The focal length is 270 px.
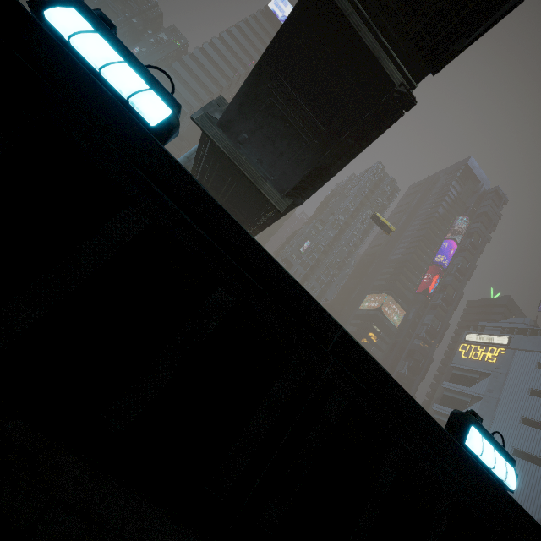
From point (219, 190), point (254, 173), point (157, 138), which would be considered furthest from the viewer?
point (219, 190)

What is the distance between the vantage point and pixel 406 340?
75.4 metres

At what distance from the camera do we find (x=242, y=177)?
13.1 m

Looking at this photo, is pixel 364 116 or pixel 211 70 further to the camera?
pixel 211 70

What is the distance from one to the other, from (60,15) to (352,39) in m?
9.87

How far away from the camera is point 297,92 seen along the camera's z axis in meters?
10.2

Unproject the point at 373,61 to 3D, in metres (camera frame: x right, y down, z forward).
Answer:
(3.45, -7.02, 9.08)

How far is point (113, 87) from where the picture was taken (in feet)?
7.34

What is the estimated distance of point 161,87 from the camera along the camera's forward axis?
94.9 inches

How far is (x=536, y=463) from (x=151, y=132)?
70.4 meters

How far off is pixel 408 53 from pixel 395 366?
7724cm

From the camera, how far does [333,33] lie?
8992 millimetres

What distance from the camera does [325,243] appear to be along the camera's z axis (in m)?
71.1

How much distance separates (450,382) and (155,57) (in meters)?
99.7

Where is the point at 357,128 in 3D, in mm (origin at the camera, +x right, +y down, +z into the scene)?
(3305, -5381, 10219)

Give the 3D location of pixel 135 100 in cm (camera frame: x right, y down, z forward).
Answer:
(-112, -141, 225)

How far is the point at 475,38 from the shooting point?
6688mm

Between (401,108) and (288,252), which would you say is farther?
(288,252)

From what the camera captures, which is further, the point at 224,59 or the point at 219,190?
the point at 224,59

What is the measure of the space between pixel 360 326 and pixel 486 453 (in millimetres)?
78521

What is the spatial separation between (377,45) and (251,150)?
225 inches

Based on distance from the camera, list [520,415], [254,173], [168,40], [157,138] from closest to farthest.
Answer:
1. [157,138]
2. [254,173]
3. [520,415]
4. [168,40]

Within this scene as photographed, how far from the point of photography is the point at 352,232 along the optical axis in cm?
7519
